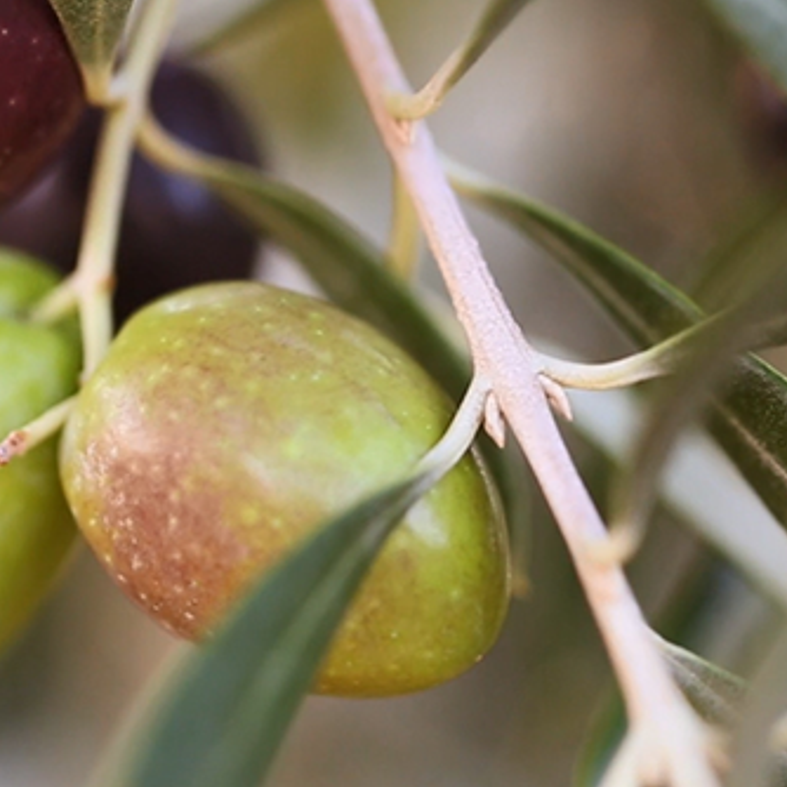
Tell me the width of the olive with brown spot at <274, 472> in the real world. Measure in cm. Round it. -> ~2 centimetres
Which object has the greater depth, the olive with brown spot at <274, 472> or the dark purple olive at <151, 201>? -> The dark purple olive
